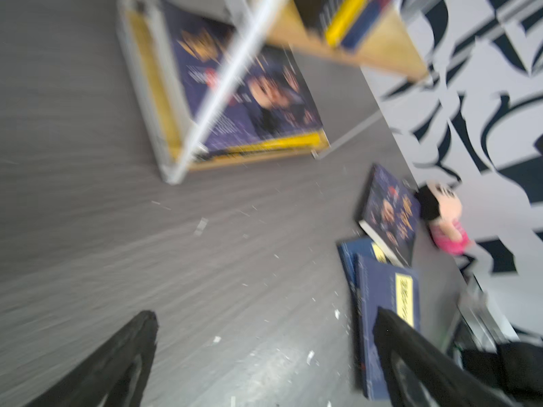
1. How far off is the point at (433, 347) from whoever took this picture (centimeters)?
7.7
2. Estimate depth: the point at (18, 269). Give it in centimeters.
17.5
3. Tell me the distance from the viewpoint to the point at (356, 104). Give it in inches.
25.2
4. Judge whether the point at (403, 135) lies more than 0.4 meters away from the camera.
yes
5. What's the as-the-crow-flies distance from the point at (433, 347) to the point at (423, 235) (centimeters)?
64.0
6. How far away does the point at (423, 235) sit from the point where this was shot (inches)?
24.3
